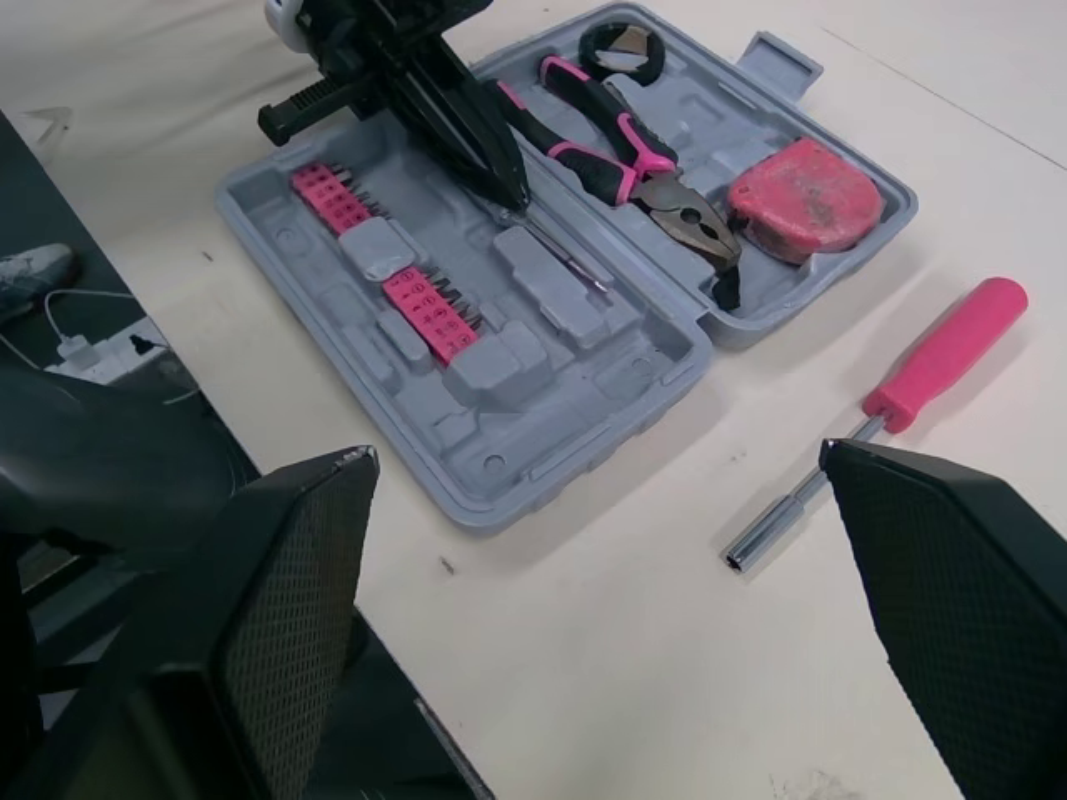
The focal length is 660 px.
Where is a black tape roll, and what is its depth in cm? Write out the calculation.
Position in the image: (617, 37)
Edge pixels: (579, 46), (665, 58)
Apparent size = sqrt((665 - 579)^2 + (58 - 46)^2) = 87 px
Physical size: about 4.6 cm
Distance from the camera = focal length * physical size / apparent size = 660 * 4.6 / 87 = 34.9 cm
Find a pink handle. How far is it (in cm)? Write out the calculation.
Position in the image: (991, 309)
Edge pixels: (928, 335), (965, 373)
Apparent size = sqrt((965 - 928)^2 + (373 - 335)^2) = 53 px
Physical size: about 2.0 cm
Distance from the camera = focal length * physical size / apparent size = 660 * 2.0 / 53 = 24.9 cm
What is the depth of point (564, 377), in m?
0.252
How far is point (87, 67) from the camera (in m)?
0.359
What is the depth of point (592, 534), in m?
0.232
